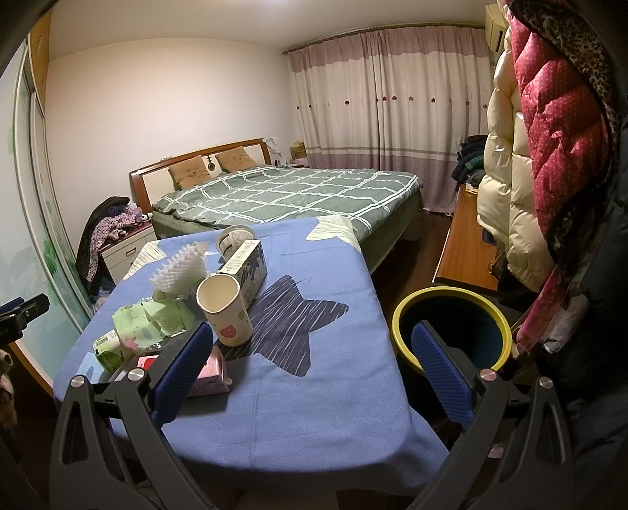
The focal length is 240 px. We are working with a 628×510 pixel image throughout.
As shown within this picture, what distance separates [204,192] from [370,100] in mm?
2349

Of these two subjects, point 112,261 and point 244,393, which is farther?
point 112,261

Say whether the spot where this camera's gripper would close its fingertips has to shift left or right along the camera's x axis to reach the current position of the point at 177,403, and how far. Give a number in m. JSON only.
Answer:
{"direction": "left", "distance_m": 0.051}

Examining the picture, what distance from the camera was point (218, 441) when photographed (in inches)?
7.42

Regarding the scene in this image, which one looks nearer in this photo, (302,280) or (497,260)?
(302,280)

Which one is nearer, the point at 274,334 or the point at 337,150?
the point at 274,334

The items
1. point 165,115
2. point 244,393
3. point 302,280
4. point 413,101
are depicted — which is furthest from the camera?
point 413,101

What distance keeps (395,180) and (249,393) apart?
194.6cm

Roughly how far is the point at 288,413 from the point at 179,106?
3.033 meters

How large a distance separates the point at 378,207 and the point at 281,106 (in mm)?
2908

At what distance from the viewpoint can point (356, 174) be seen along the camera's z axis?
2188 millimetres

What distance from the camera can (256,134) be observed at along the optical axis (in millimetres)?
3025

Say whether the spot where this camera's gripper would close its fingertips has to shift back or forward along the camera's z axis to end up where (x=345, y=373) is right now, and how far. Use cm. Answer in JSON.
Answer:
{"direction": "forward", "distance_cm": 13.6}

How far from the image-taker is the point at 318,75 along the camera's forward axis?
2.800 meters

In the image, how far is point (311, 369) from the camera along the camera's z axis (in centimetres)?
27.6

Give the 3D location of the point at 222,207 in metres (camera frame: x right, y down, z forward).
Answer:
(-0.669, -0.368, 1.693)

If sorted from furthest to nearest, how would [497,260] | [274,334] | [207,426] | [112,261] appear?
[112,261] > [497,260] > [274,334] > [207,426]

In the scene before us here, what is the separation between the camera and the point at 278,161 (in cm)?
347.9

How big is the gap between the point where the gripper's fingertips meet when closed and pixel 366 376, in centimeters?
17.8

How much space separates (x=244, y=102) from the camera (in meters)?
2.715

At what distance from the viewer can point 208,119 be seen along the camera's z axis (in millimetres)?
2411

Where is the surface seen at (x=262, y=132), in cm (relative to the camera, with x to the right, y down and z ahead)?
(-70.9, -179.8, 310.5)

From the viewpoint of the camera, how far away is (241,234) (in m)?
0.484

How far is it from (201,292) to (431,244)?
233.4cm

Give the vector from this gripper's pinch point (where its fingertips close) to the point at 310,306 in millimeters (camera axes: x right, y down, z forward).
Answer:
(-4, 43, 251)

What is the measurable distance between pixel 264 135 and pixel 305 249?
3.203 metres

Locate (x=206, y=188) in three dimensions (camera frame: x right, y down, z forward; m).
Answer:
(-1.050, -0.676, 2.171)
